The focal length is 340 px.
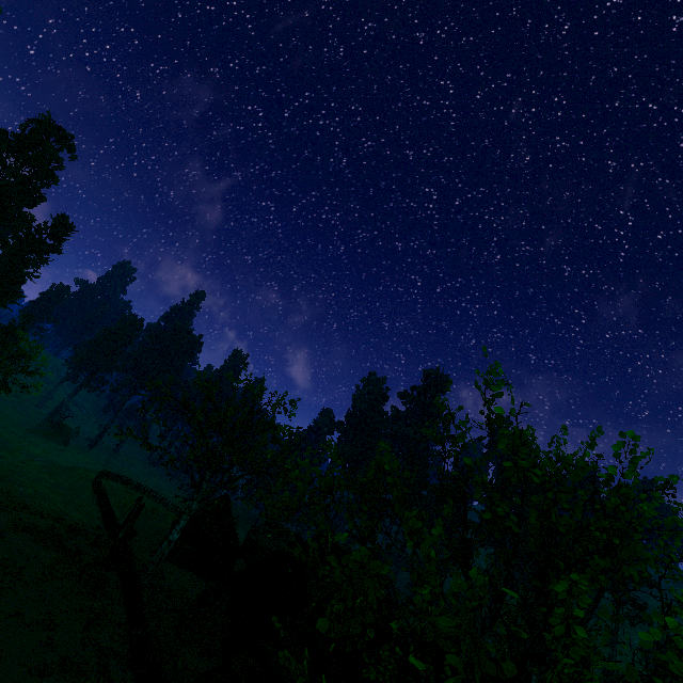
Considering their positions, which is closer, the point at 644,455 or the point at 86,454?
the point at 644,455

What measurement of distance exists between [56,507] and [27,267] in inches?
2077

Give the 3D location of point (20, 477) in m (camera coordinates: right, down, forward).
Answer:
(-30.99, 13.15, 33.00)

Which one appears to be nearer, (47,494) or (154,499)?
(47,494)

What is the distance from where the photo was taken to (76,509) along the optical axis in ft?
109

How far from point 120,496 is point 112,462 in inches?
1301

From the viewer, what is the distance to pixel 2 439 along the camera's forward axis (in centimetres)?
4575

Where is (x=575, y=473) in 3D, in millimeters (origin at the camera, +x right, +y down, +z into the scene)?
(3612, 2032, 5266)

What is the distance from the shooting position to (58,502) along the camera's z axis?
3200cm

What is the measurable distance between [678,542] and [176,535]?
26591mm

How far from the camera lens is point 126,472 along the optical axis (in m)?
72.5

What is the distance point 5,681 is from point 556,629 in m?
20.2

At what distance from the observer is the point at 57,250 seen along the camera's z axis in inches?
2430

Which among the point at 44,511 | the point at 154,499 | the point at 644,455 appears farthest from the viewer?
the point at 154,499

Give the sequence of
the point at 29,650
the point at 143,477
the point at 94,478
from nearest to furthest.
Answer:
the point at 29,650 → the point at 94,478 → the point at 143,477

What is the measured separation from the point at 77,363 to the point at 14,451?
38.6m

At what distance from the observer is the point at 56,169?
62750 millimetres

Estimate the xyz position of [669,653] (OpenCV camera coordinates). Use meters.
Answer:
(3.36, 3.20, 3.50)

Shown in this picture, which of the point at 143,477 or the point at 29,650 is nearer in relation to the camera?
the point at 29,650

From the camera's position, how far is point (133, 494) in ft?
173

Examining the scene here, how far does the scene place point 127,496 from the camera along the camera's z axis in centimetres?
5047

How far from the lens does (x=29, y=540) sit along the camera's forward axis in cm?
2200

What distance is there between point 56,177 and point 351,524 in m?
77.6
